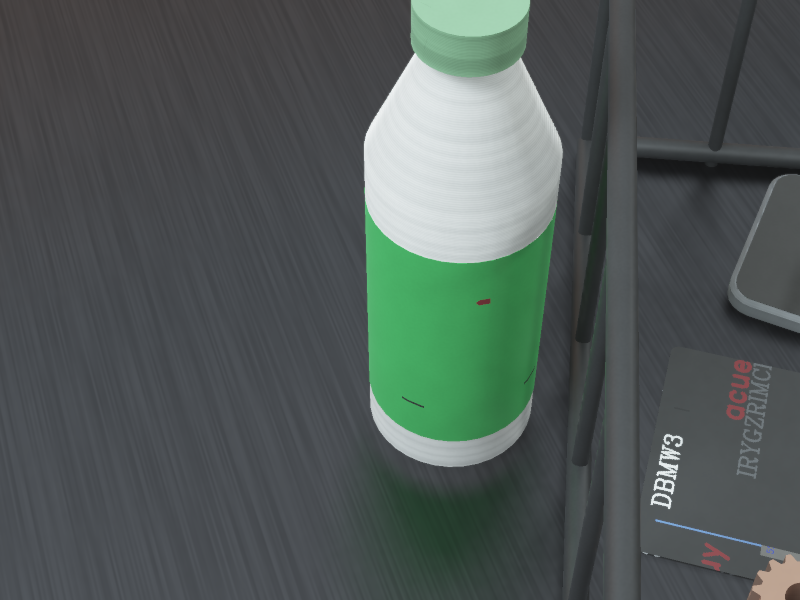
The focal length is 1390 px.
Q: Depth comparison between the spot at pixel <363, 291> and the bottle at <459, 235>: which is farther?
A: Comparing the bottle at <459, 235> and the spot at pixel <363, 291>, the more distant object is the spot at pixel <363, 291>.
Q: Along the viewing direction, how far away is the spot at pixel <657, 206> in millimeters?
A: Measured from the camera, the spot at pixel <657, 206> is 541 mm away.
Q: How far into the scene is the spot at pixel <542, 263>, counting from the camera in millimeters?
A: From the lens, the spot at pixel <542, 263> is about 406 mm away.
Q: What's the camera depth reading for the spot at pixel <440, 211> in millimeters?
A: The distance from the camera to the spot at pixel <440, 211> is 372 mm.
Q: Which is closer: the spot at pixel <373, 392>, the spot at pixel <325, 6>?
A: Measured from the camera, the closer of the spot at pixel <373, 392> and the spot at pixel <325, 6> is the spot at pixel <373, 392>.
Q: Estimate depth: the spot at pixel <609, 233>. I need it in millimeters.
A: From the lens, the spot at pixel <609, 233> is about 365 mm away.
Q: Give an estimate of the distance between the bottle at <459, 235> and the spot at pixel <542, 263>. I need it in millimeters.
A: The 3D distance between the bottle at <459, 235> and the spot at pixel <542, 263> comes to 39 mm.
